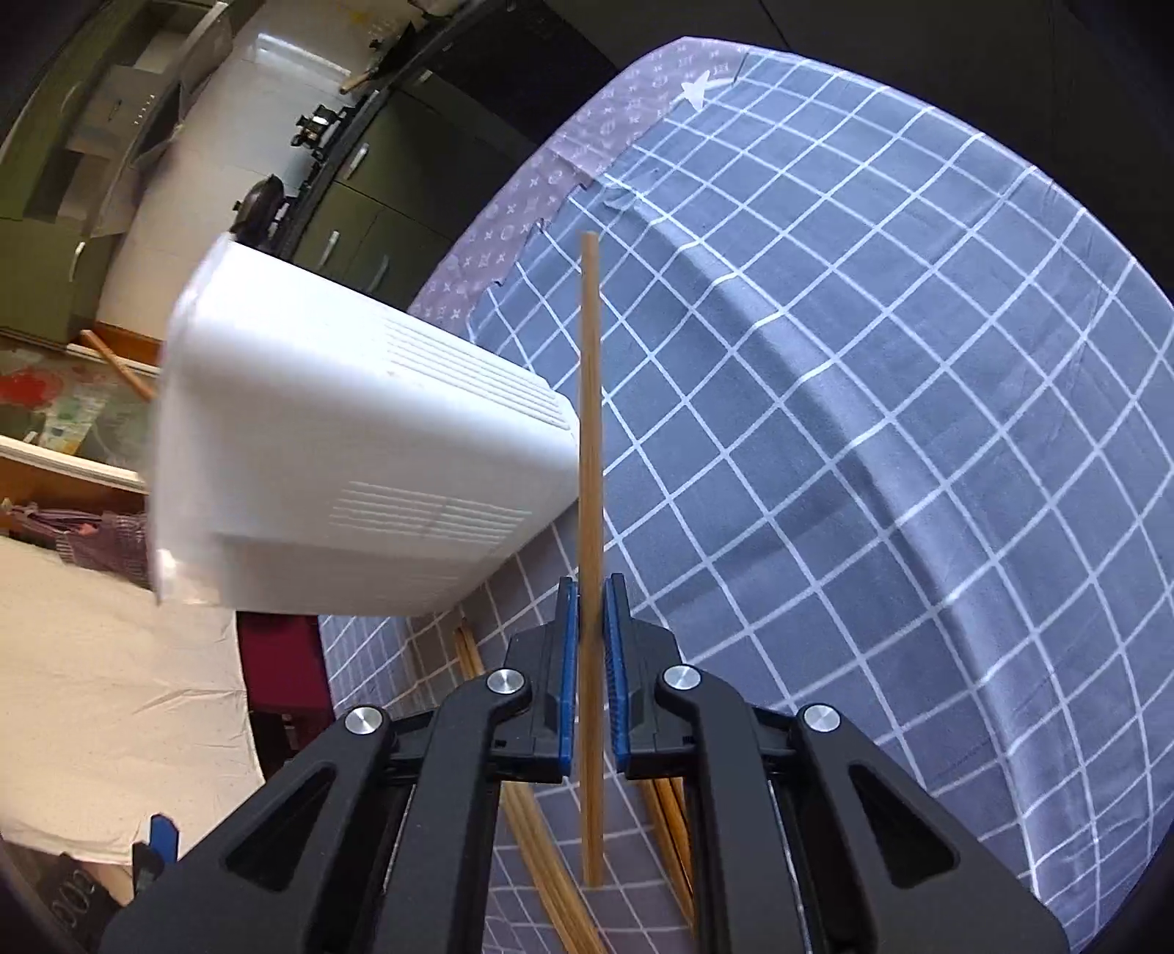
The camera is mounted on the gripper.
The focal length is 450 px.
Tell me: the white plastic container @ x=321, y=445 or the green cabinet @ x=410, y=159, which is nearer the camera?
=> The white plastic container
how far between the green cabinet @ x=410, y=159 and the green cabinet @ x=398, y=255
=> 36.8 centimetres
